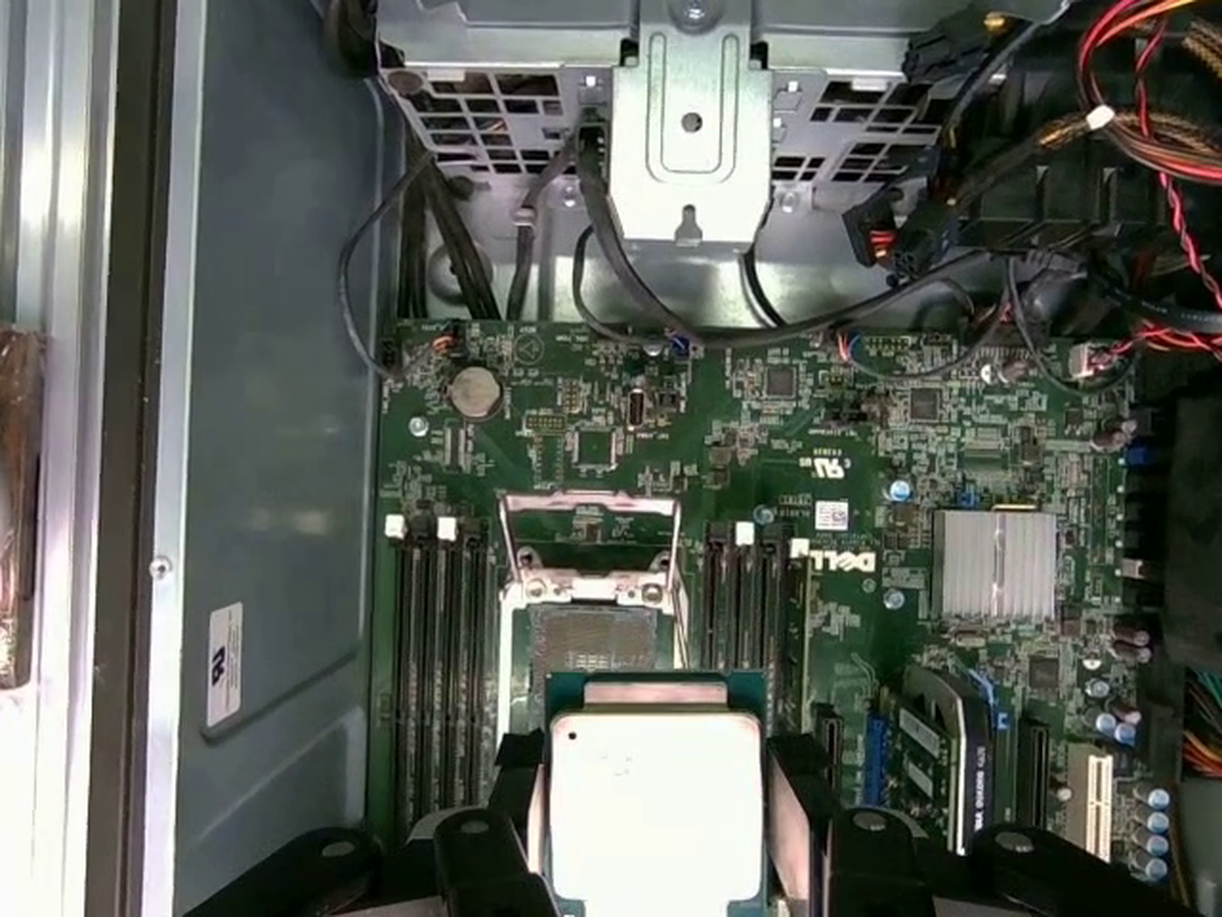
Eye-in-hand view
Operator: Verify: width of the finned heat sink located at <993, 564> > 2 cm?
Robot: Yes.
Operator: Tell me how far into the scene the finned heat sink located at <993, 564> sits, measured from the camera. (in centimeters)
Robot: I'd estimate 29.2 cm.
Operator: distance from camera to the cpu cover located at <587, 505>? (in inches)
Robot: The cpu cover located at <587, 505> sits about 12.1 in away.
